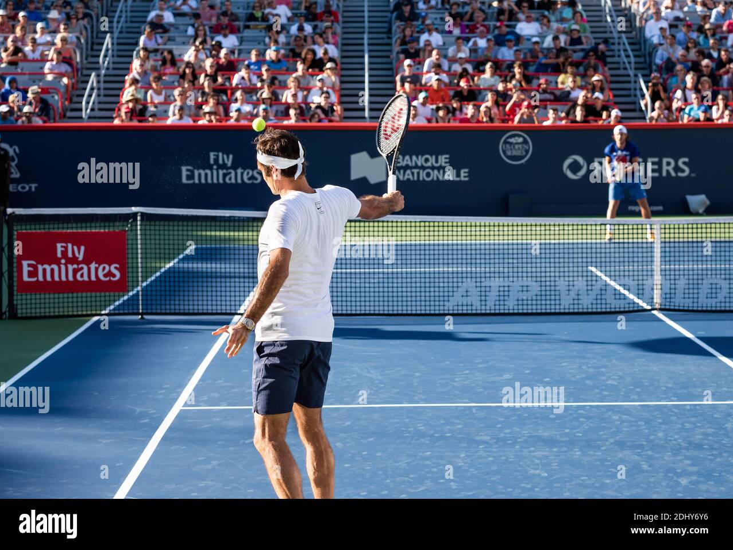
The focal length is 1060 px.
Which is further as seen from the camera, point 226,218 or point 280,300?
point 226,218

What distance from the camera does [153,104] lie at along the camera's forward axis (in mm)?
22160

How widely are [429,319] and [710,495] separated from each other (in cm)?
611

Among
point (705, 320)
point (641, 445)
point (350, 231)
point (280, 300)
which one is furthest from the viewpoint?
point (350, 231)

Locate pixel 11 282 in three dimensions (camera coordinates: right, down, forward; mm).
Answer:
(-3933, 83, 11700)

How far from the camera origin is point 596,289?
43.8 feet

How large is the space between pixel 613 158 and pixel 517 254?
2.57 meters

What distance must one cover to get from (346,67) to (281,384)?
2202cm

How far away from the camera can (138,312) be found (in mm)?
11806

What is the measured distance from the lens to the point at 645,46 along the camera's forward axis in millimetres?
26081

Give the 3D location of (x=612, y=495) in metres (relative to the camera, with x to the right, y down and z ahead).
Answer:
(1.33, 1.20, 5.73)

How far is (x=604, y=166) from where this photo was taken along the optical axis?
22029mm

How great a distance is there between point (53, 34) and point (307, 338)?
22.4 m

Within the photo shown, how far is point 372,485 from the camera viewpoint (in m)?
5.97

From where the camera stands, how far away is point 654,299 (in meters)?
12.6

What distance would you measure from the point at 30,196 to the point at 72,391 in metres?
14.1

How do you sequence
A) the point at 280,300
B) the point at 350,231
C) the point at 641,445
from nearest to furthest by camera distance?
the point at 280,300, the point at 641,445, the point at 350,231

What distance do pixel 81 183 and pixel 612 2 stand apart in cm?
1530

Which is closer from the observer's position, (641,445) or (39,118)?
(641,445)

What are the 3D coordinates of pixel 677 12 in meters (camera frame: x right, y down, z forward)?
(7.76, -6.55, 26.38)

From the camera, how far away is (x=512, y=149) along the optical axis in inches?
863

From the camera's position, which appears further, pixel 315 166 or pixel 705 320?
pixel 315 166

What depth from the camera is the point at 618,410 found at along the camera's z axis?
7681 mm
